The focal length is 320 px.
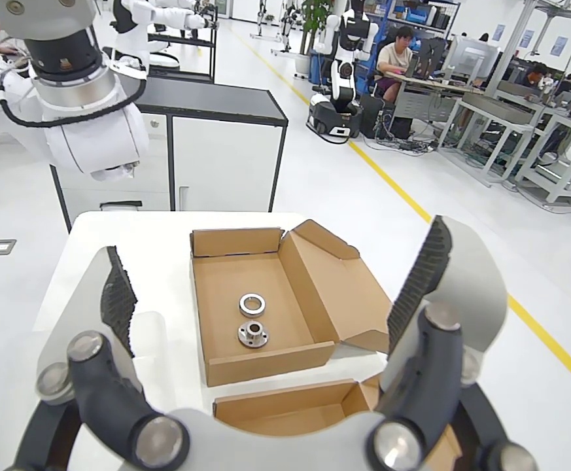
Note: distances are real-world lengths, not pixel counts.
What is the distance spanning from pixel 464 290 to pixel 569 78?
5.280m

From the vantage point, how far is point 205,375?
505 mm

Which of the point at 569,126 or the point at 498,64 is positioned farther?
the point at 498,64

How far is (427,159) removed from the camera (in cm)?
363.3

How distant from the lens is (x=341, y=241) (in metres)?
0.835

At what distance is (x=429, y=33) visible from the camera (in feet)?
12.016

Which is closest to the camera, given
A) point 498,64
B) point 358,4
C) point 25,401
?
point 25,401

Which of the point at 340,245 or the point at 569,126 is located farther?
the point at 569,126

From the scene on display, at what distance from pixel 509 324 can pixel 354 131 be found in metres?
2.530

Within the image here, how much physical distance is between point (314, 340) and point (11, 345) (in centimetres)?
49.3

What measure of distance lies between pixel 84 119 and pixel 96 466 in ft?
1.361

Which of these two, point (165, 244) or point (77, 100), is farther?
point (165, 244)

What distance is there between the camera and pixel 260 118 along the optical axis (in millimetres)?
1000

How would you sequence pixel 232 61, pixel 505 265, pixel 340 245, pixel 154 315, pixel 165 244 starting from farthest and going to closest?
pixel 232 61 > pixel 505 265 > pixel 340 245 > pixel 165 244 > pixel 154 315

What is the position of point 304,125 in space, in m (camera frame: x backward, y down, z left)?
(-3.726, -1.304, -0.181)

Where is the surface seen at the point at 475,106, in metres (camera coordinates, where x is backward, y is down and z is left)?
(-3.568, -1.494, -2.181)

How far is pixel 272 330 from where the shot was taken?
0.593 m

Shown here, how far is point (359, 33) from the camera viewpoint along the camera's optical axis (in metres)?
3.106

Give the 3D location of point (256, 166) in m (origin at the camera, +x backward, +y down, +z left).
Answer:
(-1.087, -0.236, 0.115)

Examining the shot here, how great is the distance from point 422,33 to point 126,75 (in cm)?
442.2

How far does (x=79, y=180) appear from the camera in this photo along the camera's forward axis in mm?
1003

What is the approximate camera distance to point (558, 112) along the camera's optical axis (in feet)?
10.597

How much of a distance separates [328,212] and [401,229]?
0.551m
